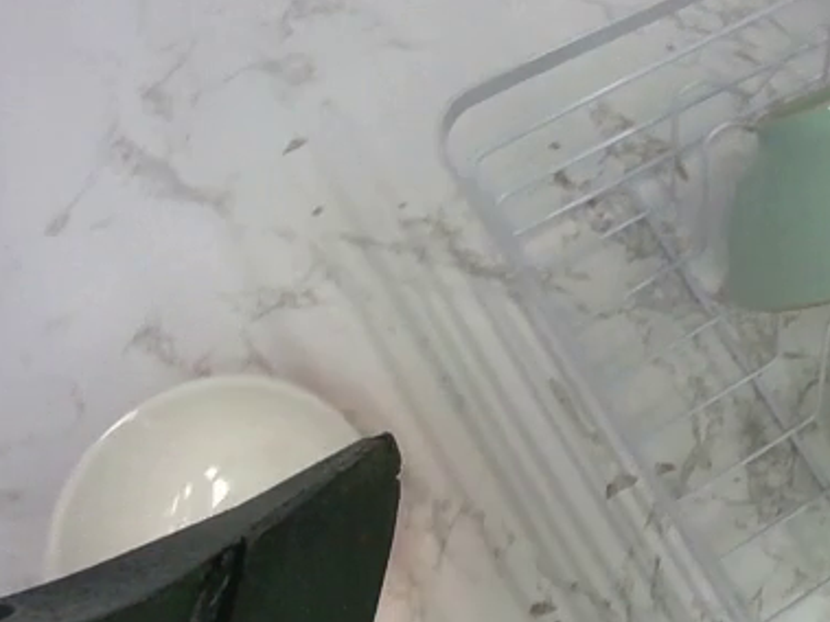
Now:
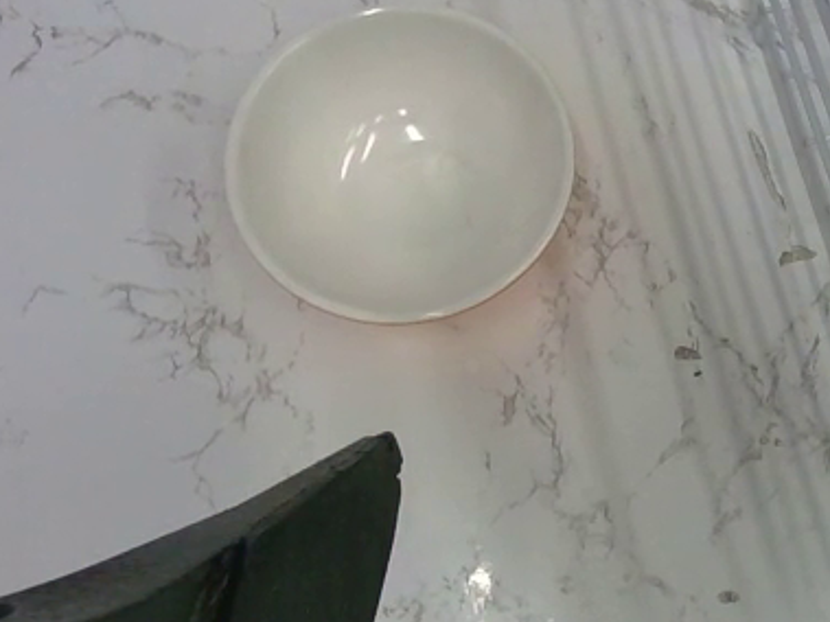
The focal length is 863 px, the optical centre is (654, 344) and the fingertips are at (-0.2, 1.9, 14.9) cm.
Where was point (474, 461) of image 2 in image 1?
out of view
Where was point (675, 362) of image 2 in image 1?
[533, 619]
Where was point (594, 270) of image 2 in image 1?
[437, 554]
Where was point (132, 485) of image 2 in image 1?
out of view
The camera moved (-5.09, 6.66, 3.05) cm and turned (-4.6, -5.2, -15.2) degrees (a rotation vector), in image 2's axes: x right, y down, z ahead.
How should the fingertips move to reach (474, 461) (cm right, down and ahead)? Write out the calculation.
In image 1: out of view, so can't triangulate
Depth ~ 32.7 cm
Right of the camera = (x - centre x) * depth / focal length = (474 - 654) * 32.7 / 863 = -6.8 cm
Down from the camera = (y - centre y) * depth / focal length = (461 - 344) * 32.7 / 863 = 4.4 cm
From the fingertips = (right, down, depth) - fingertips = (-6.8, 4.4, 32.7) - (-0.2, 1.9, 14.9) = (-6.6, 2.5, 17.8) cm
Between the fingers? no
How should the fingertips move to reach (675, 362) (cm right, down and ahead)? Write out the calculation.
In image 1: (533, 619)
Lens distortion: small
With the camera's turn undone = (533, 619) rotated by (4.6, 5.2, 15.2) degrees = (556, 513)
Parallax in y = 513 - 362 = 151 px
Pixels from centre = 513 - 344 = 169 px
Depth = (focal length * move down - pixels from centre * move ahead) / parallax = (863 * 6.66 - 169 * 3.05) / 151 = (5747.58 - 515.45) / 151 = 5232.13 / 151 = 34.6 cm
Right of the camera = (x - centre x) * depth / focal length = (675 - 654) * 34.6 / 863 = 0.8 cm
Down from the camera = (y - centre y) * depth / focal length = (362 - 344) * 34.6 / 863 = 0.7 cm
From the fingertips = (right, down, depth) - fingertips = (0.8, 0.7, 34.6) - (-0.2, 1.9, 14.9) = (1.0, -1.2, 19.7) cm
Between the fingers? no
